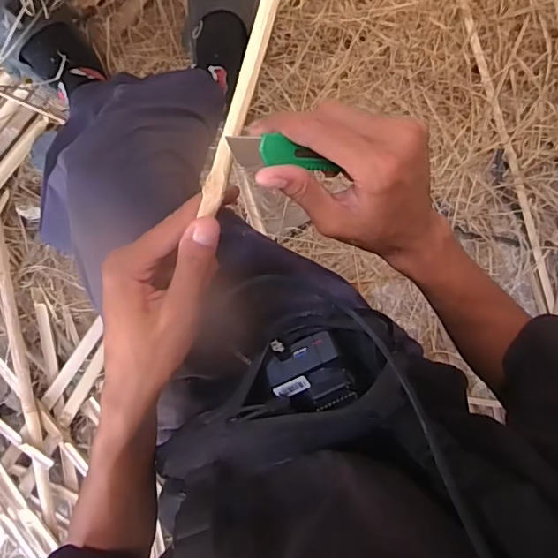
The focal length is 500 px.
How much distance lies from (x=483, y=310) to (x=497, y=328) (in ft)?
0.084

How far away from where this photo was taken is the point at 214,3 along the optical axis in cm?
76.1

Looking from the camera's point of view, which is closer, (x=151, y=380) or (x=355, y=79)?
(x=151, y=380)

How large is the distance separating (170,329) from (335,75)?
70.4cm

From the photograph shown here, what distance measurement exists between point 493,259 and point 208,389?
0.677 m

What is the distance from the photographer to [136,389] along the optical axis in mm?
334

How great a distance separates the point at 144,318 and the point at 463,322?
10.62 inches

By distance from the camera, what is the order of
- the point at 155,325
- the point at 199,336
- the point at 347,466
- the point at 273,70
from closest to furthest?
the point at 155,325 → the point at 347,466 → the point at 199,336 → the point at 273,70

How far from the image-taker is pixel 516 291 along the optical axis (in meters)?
0.971

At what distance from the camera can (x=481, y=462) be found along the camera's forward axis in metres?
0.322

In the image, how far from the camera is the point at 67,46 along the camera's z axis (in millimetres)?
829

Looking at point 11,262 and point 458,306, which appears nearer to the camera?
point 458,306

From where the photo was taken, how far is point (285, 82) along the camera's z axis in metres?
0.888

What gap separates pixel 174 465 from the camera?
1.334 feet

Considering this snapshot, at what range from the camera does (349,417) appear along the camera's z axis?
394 mm

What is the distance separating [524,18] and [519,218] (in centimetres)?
34.9

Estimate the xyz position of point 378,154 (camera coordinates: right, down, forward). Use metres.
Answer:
(0.059, -0.074, 0.297)

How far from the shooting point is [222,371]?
508 millimetres

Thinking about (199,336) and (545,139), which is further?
(545,139)

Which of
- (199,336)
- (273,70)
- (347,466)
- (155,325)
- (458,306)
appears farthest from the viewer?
(273,70)

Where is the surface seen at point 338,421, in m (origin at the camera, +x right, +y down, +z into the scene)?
(0.047, 0.113, 0.395)

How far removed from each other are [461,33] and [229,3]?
418 millimetres

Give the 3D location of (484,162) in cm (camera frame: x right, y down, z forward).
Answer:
(38.1, -21.7, 92.6)
